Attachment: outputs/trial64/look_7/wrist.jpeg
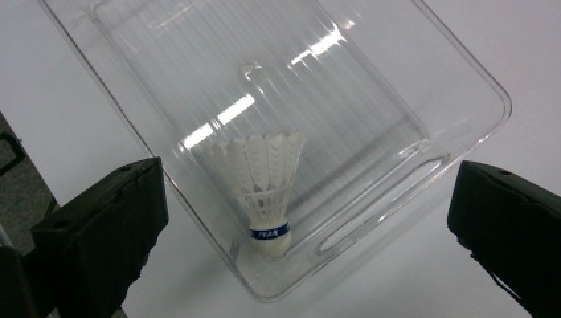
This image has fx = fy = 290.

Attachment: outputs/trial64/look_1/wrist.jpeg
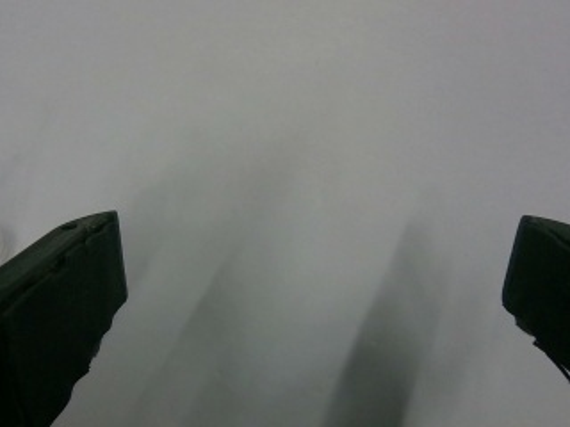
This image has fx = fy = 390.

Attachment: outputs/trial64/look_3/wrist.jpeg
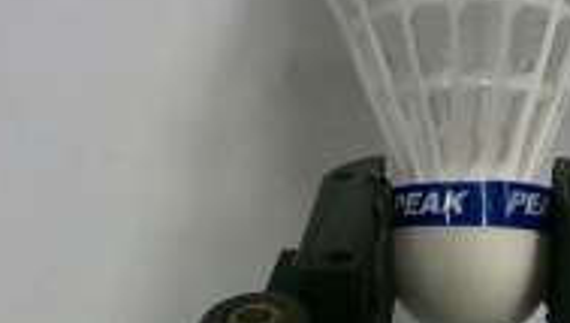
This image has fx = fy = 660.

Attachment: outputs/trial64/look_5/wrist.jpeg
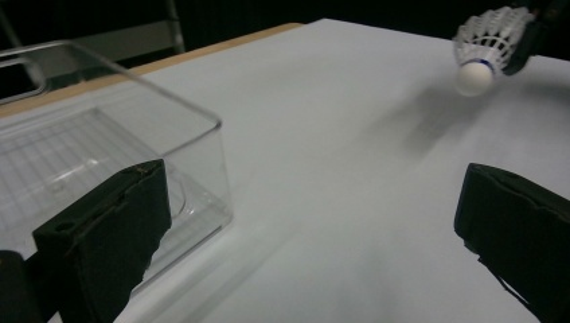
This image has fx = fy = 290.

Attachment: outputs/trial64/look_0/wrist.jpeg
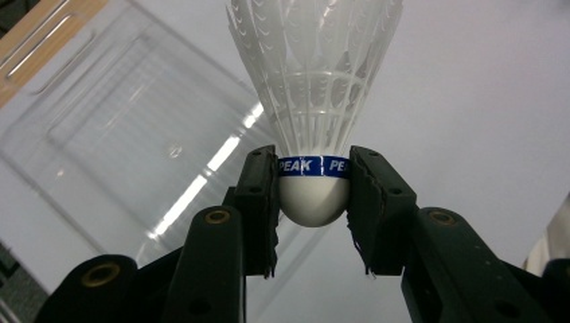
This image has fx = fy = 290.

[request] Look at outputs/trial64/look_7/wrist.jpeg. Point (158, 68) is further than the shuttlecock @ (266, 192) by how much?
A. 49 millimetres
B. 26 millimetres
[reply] A.
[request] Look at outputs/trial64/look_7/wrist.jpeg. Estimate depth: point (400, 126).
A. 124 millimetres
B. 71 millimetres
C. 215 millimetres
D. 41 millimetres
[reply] C.
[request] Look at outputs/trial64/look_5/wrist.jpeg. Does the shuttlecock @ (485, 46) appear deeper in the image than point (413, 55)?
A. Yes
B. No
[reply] B.
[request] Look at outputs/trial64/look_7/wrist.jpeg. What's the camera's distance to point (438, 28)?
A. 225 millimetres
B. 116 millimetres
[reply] A.
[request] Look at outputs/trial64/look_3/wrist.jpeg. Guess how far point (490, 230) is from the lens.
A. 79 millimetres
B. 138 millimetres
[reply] A.
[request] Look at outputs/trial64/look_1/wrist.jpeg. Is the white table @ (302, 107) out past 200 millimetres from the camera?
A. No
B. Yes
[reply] A.
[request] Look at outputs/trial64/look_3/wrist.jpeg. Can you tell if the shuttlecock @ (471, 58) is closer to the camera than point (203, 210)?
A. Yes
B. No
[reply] A.
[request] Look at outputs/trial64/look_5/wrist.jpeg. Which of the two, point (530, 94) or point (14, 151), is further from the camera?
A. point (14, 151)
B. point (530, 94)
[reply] B.
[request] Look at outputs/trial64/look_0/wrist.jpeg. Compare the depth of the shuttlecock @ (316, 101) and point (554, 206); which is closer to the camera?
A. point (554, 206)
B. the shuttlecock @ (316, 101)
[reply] B.
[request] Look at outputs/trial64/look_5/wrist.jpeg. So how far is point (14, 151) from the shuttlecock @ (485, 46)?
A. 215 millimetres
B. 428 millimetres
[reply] B.
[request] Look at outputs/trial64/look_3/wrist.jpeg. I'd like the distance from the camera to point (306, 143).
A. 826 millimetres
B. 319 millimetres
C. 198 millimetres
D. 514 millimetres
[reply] C.
